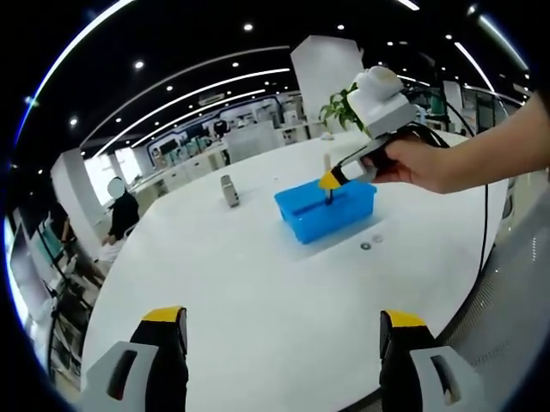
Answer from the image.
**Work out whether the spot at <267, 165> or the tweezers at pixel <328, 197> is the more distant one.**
The spot at <267, 165>

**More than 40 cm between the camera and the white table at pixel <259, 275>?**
No

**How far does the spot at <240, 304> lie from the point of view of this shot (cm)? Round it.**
23 cm

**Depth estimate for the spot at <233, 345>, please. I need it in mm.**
181 mm

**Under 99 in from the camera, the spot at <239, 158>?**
Yes

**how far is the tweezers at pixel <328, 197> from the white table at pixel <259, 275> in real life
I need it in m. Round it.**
0.17 m

